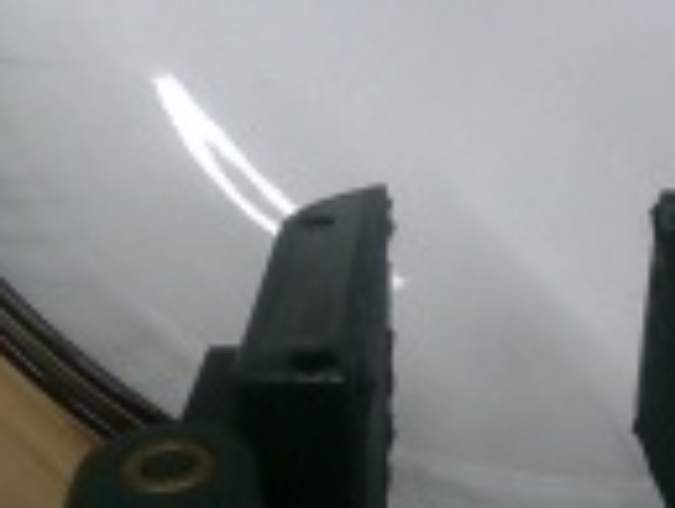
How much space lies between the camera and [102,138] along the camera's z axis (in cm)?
14.4

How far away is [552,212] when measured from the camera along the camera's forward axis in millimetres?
163

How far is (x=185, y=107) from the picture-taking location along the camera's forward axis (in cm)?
15.2

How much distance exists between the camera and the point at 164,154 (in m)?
0.15

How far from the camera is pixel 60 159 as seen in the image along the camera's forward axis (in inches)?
5.46

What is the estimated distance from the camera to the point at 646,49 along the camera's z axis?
0.18 meters

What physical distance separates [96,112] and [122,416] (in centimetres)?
6.3

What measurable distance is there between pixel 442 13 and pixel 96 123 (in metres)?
0.06

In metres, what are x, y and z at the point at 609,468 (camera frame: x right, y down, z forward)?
(0.034, 0.027, 0.139)

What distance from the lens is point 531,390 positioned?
145 mm

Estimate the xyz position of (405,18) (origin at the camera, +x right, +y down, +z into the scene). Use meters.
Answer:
(0.011, -0.036, 0.172)

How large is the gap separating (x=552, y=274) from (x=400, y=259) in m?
0.02

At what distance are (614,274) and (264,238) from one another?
5.1 centimetres

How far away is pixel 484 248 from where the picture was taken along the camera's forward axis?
6.16 inches

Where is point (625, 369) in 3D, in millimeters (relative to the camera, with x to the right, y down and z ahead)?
(39, 16, 152)

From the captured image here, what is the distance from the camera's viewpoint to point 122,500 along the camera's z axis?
67 mm
